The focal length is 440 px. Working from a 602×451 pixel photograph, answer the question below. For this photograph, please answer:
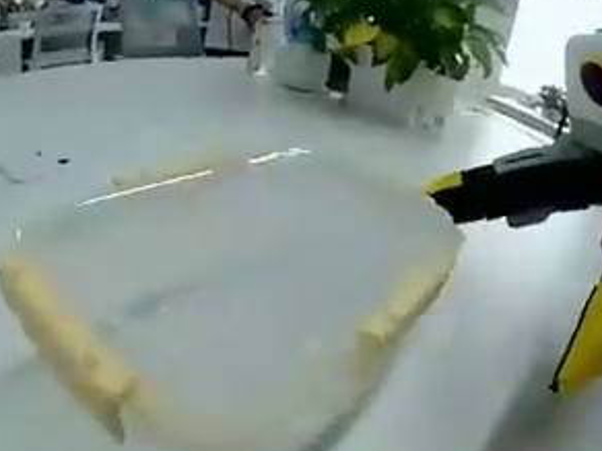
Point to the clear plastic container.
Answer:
(223,285)

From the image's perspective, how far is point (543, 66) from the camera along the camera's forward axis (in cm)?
390.2

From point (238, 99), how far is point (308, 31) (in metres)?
0.257

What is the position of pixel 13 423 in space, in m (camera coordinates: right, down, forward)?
(-0.113, 0.074, 0.131)

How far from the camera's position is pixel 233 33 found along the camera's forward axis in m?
1.598

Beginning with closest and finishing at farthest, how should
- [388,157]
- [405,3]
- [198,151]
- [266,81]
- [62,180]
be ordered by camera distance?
[62,180] → [198,151] → [388,157] → [405,3] → [266,81]

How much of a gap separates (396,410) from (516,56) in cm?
494.0

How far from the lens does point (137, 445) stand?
140mm

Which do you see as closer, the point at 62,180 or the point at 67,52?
the point at 62,180

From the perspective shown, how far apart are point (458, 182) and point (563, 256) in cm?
25.5

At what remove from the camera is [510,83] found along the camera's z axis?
4189 mm

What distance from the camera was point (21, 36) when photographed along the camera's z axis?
250.8 cm

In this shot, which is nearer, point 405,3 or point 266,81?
point 405,3

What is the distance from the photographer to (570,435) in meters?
0.191

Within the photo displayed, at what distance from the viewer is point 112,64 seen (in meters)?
0.897

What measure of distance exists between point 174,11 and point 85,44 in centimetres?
116.0

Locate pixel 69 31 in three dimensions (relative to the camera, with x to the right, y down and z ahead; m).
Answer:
(-1.693, -1.567, 2.783)

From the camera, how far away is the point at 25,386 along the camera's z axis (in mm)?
149
